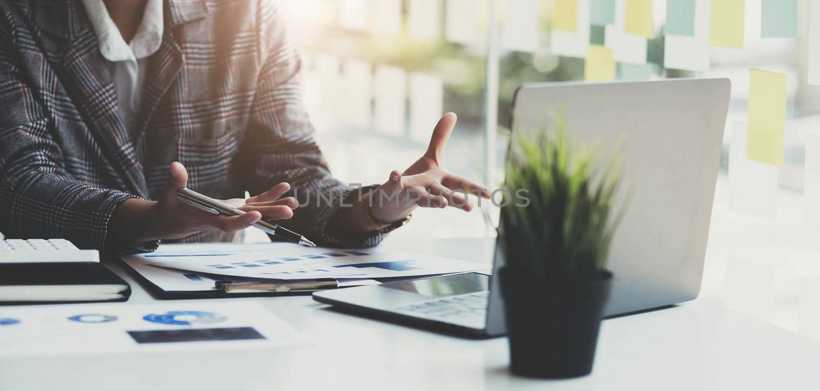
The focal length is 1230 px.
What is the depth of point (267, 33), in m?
1.55
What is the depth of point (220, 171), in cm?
153.5
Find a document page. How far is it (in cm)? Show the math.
Position in the image: (316, 264)
Edge pixels: (151, 264), (484, 266)
Size in pixels = √((484 - 151)² + (266 - 264)²) = 333 px
Actual size ≈ 31.4 cm
Distance = focal length · actual size / size in pixels = 1230 · 31.4 / 333 = 116.0 cm
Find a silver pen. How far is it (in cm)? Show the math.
Position in the image: (232, 210)
Edge pixels: (176, 192), (314, 245)
Size in pixels = √((314 - 176)² + (245 - 192)²) = 148 px
Actual size ≈ 13.5 cm
Distance = focal length · actual size / size in pixels = 1230 · 13.5 / 148 = 112.2 cm
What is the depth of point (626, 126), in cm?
90.8
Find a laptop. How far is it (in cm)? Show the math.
Position in the image: (651, 217)
Edge pixels: (395, 321), (726, 108)
Size in pixels = √((726 - 395)² + (321 - 108)²) = 394 px
Actual size ≈ 30.3 cm
Distance = focal length · actual size / size in pixels = 1230 · 30.3 / 394 = 94.6 cm
